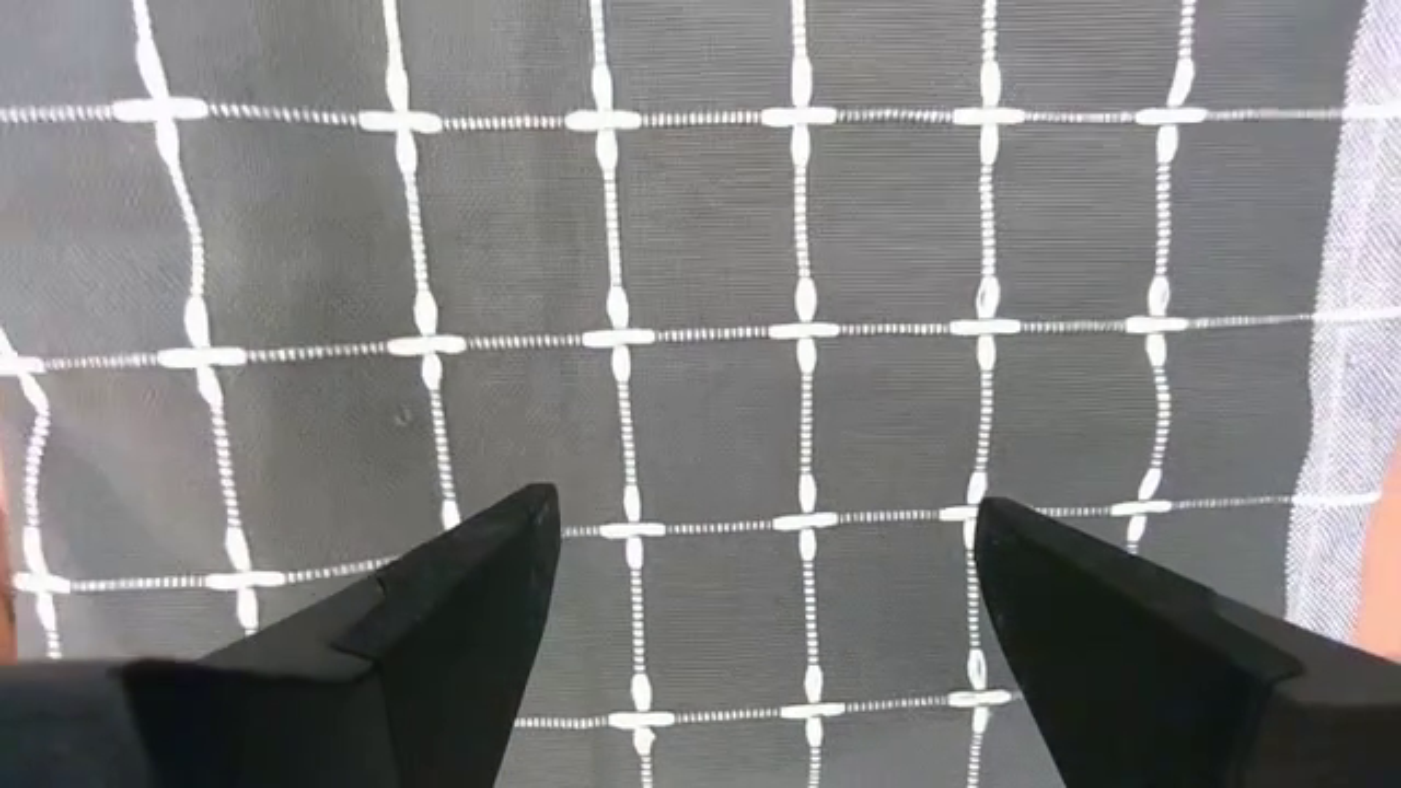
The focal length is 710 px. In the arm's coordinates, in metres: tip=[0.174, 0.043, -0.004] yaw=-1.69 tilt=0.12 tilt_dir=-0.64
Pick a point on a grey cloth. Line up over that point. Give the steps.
Grey cloth: at (290, 445)
Where the gripper would land: (768, 503)
Gap right in the picture ≈ -0.076 m
Gap up in the picture ≈ 0.011 m
Picture right, in the arm's axes = (cos(yaw), sin(yaw)) = (cos(-1.69), sin(-1.69)) = (-0.119, -0.993)
Picture up, in the arm's axes = (-sin(yaw), cos(yaw)) = (0.993, -0.119)
Move = gap right · picture right + gap up · picture up = -0.076 · (-0.119, -0.993) + 0.011 · (0.993, -0.119) = (0.020, 0.074) m
Target = tip + move = (0.174, 0.043) + (0.020, 0.074) = (0.194, 0.117) m
Distance to move = √(0.020² + 0.074²) = 0.077 m
Already lined up (within 0.02 m)? 0.077 ≥ 0.02, so no
